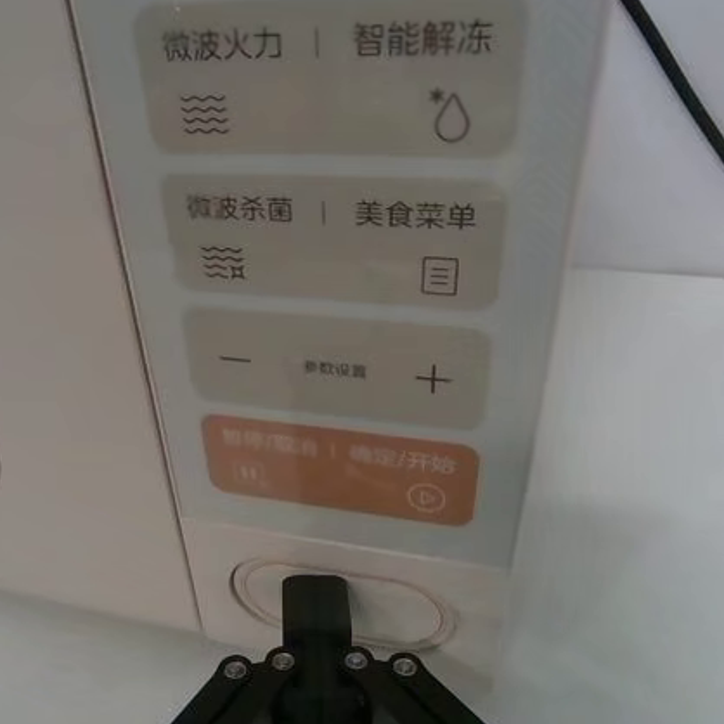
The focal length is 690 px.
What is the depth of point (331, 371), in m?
0.131
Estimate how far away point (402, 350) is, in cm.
12.4
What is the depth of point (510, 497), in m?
0.137
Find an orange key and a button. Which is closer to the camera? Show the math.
Orange key: pixel (340, 471), depth ≈ 14.5 cm
Button: pixel (395, 610), depth ≈ 16.9 cm
Depths: 14.5 < 16.9
Closer to the camera: orange key
